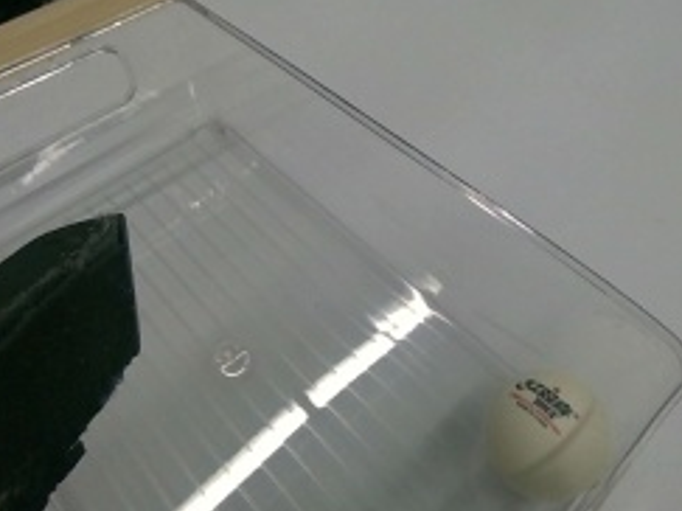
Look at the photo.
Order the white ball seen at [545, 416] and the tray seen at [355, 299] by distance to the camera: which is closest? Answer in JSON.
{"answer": "white ball"}
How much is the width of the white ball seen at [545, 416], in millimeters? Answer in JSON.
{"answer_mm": 37}
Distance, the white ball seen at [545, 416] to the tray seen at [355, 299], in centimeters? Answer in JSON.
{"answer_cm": 10.4}
